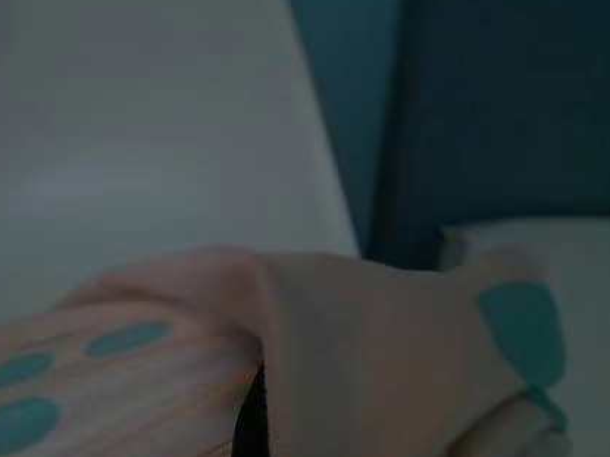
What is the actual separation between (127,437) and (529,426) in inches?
2.57

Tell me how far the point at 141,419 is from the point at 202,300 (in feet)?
0.081

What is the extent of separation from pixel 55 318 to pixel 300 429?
0.091m

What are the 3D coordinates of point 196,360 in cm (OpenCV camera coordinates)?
(-2.0, 2.5, 11.2)

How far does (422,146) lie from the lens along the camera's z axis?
48.7 cm

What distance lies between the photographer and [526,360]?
8.0 cm

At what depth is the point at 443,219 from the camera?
54.1 cm

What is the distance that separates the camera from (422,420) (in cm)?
7.0

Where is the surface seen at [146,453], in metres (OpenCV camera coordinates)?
(-0.026, 0.037, 0.099)

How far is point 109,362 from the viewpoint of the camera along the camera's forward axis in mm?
118

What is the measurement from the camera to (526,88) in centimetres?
43.2

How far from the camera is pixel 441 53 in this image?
1.376 ft

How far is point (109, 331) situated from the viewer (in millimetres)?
127

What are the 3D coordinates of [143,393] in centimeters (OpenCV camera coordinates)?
(-2.9, 3.0, 10.9)

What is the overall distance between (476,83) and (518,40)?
4.2cm

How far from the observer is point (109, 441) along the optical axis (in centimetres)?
10.2

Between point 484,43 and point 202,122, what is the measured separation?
8.13 inches
